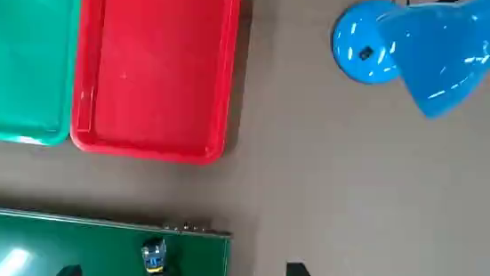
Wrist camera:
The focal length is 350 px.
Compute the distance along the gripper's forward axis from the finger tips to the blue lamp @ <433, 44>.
approx. 5.8 inches
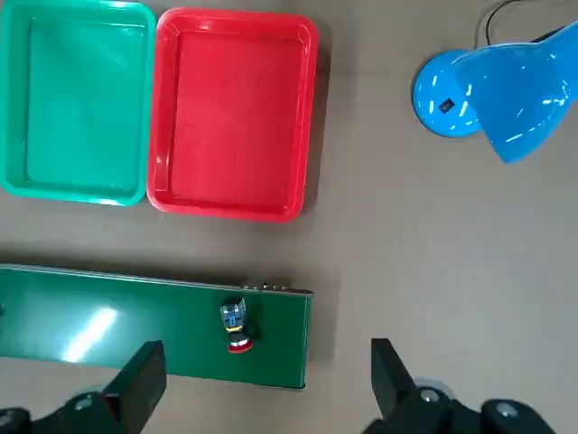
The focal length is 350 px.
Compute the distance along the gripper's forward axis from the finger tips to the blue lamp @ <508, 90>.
approx. 5.8 inches
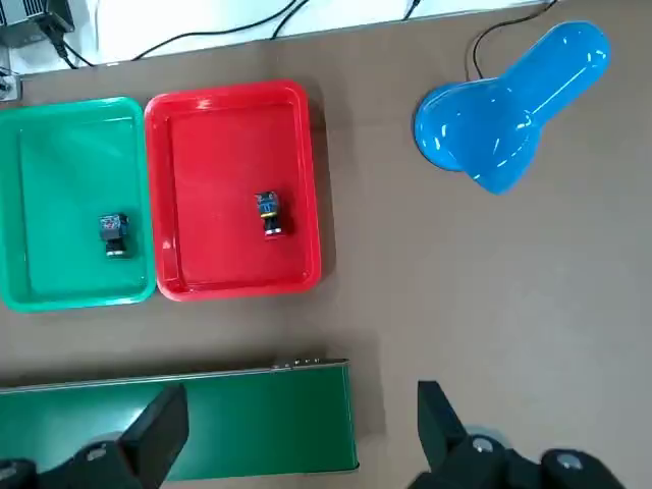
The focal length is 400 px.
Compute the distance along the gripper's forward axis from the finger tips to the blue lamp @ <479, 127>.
approx. 7.5 inches
